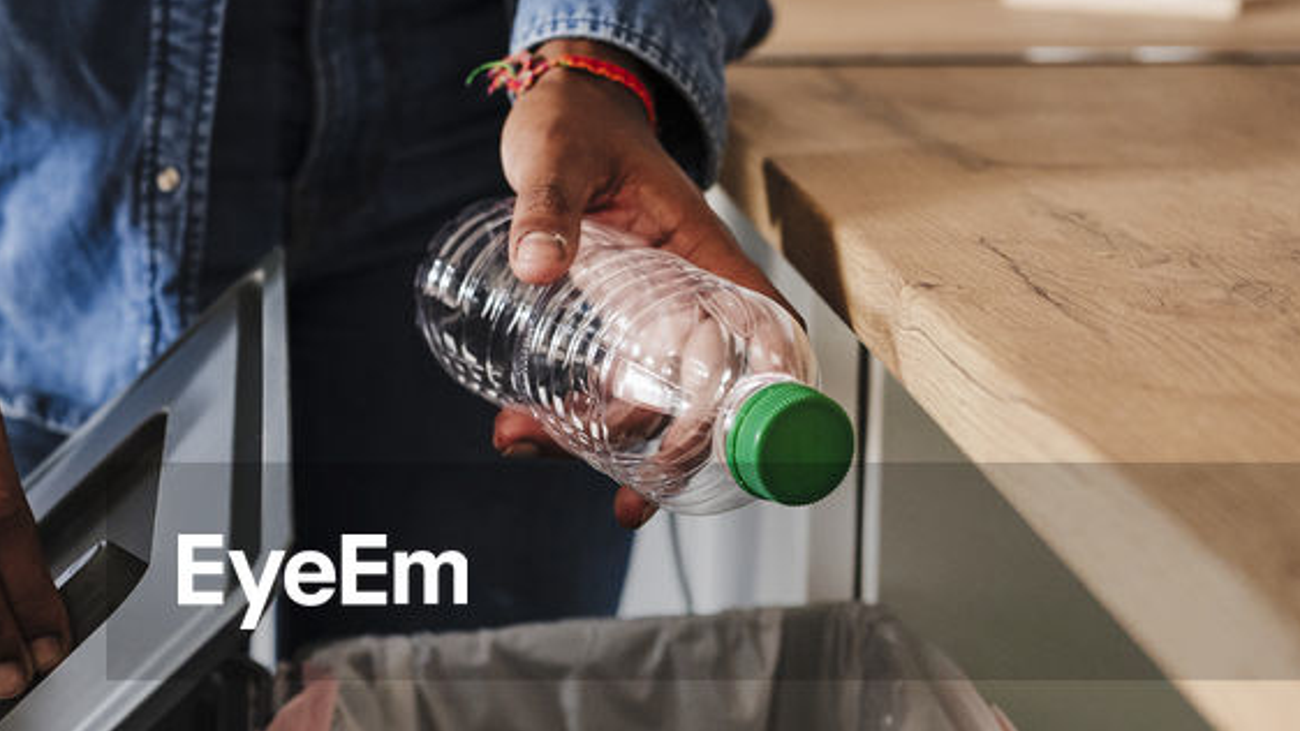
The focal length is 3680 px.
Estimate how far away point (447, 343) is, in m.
1.615
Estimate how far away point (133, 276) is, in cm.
153.3
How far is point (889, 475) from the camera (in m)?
1.691
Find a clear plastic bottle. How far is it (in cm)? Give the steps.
Location: (637, 366)
Edges: (419, 267), (847, 466)
Span in the image = √((847 - 419)² + (466 - 267)²) = 472 px
True span ≈ 17.2 cm
Distance from the camera = focal length × true span / span in the image = 3680 × 17.2 / 472 = 134.1 cm
